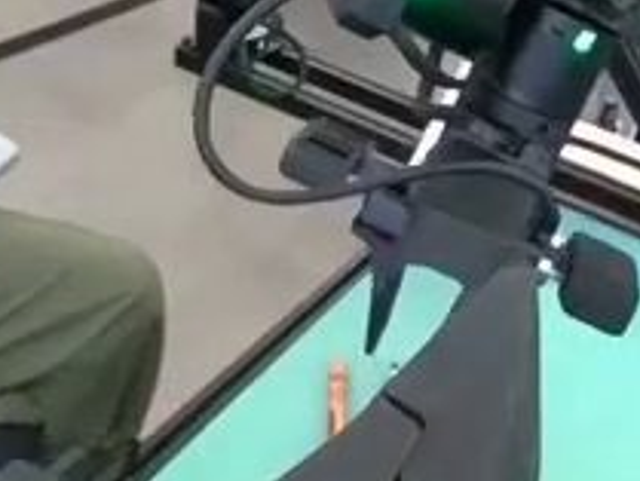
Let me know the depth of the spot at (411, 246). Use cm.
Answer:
44.3 cm
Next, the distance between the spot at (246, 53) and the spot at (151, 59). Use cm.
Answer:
184.8 cm
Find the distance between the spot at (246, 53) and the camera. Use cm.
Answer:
87.5 cm
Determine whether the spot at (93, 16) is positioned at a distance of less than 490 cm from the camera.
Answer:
Yep
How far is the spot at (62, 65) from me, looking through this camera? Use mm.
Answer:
2599 mm
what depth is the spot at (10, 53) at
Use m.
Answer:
2.611 m
